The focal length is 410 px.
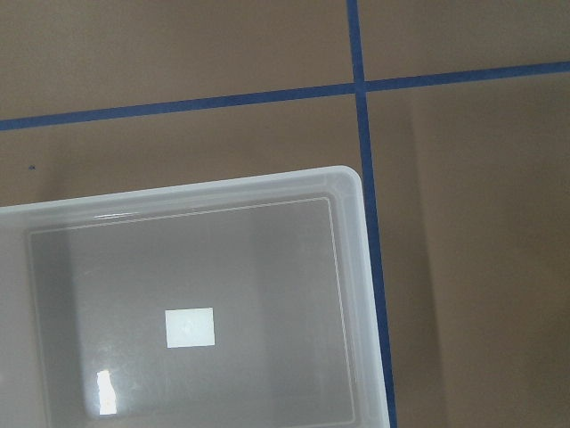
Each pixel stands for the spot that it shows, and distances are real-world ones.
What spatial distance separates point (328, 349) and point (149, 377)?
0.559 feet

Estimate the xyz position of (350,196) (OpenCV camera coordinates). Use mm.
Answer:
(50, -15, 317)

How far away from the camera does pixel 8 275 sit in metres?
0.395

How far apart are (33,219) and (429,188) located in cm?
35.7

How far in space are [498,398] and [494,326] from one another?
2.59 inches

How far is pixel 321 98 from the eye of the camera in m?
0.387

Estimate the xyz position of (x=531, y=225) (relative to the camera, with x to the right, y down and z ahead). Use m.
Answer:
(0.226, 0.008, 0.380)

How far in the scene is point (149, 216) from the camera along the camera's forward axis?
389mm

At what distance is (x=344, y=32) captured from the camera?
38.7 centimetres

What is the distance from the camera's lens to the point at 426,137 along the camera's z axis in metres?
0.384

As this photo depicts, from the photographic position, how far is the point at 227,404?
38.7 centimetres

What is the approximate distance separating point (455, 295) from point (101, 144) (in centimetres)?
36.1

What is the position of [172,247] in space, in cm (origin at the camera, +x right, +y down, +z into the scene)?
(-10.6, 2.9, 38.9)

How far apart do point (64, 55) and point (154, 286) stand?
0.237m

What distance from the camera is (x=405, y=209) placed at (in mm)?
384

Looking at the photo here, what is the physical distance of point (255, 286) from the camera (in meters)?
0.387

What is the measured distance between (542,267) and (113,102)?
0.429 m

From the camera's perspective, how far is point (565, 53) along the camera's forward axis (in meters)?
0.380
